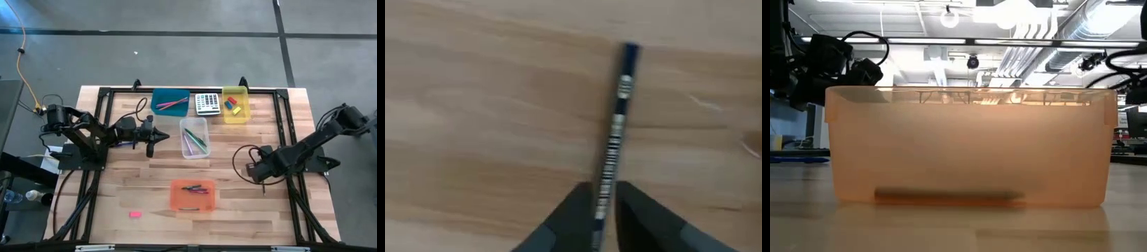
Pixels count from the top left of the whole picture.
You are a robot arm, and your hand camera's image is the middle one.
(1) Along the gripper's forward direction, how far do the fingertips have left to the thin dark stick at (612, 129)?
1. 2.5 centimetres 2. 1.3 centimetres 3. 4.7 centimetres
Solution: 1. 2.5 centimetres
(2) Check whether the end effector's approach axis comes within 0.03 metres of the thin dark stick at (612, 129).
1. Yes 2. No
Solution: 1. Yes
